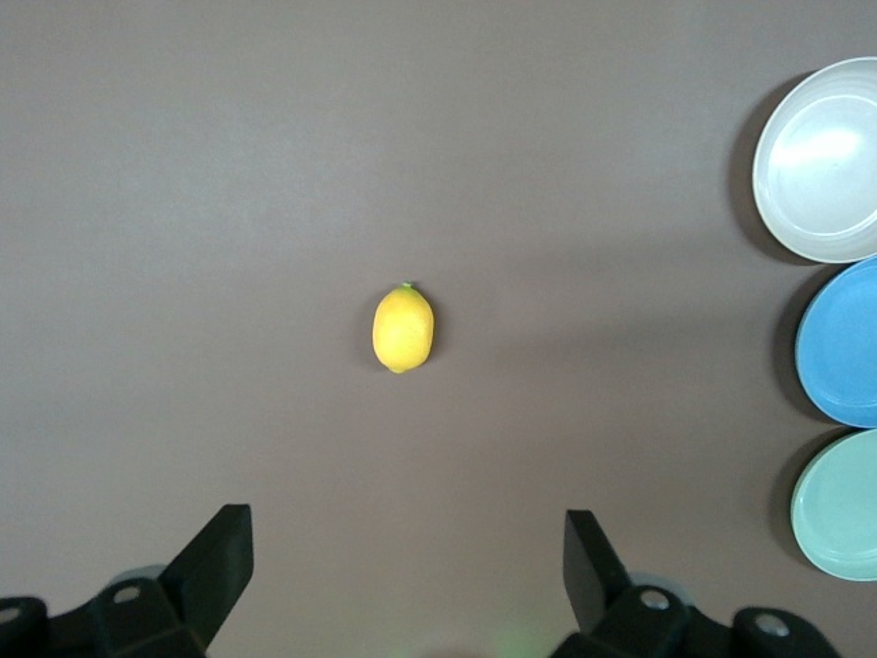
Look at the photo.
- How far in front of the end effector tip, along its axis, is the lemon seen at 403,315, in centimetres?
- 36.8 centimetres from the fingertips.
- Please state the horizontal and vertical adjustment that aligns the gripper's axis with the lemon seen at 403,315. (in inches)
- Move 1.1 inches left and 1.9 inches up.
